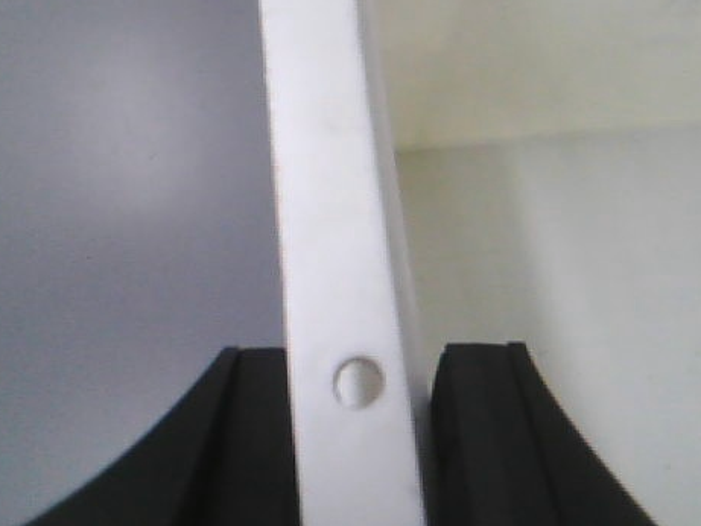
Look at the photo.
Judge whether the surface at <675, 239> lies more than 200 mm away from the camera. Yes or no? Yes.
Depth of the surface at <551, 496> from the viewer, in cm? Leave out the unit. 8.1
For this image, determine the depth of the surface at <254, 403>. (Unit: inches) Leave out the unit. 3.9
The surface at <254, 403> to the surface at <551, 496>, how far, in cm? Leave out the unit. 3.8
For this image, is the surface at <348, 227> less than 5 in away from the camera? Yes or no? Yes.
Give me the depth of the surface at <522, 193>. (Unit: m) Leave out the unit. 0.335
